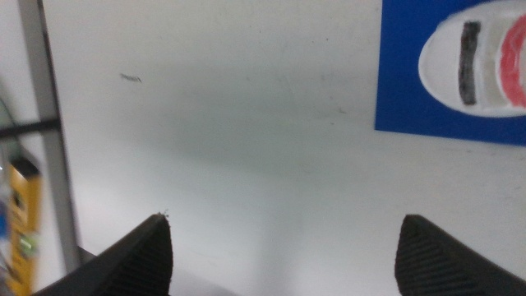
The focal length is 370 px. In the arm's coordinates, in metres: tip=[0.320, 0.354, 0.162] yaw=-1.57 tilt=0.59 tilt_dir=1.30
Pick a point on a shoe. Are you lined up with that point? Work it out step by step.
Shoe: at (485, 70)
Spot straight below the gripper: (403, 155)
Offset right in the picture ≈ 0.044 m
Offset up in the picture ≈ 0.057 m
Picture right, in the arm's axes = (cos(yaw), sin(yaw)) = (cos(-1.57), sin(-1.57)) = (0.001, -1.000)
Picture up, in the arm's axes = (-sin(yaw), cos(yaw)) = (1.000, 0.001)
Move = offset right × picture right + offset up × picture up = 0.044 × (0.001, -1.000) + 0.057 × (1.000, 0.001) = (0.057, -0.044) m
Goal = tip + move = (0.320, 0.354) + (0.057, -0.044) = (0.377, 0.310) m
Length of the move = √(0.057² + (-0.044)²) = 0.072 m
Lined up (within 0.02 m)? 0.072 ≥ 0.02, so no
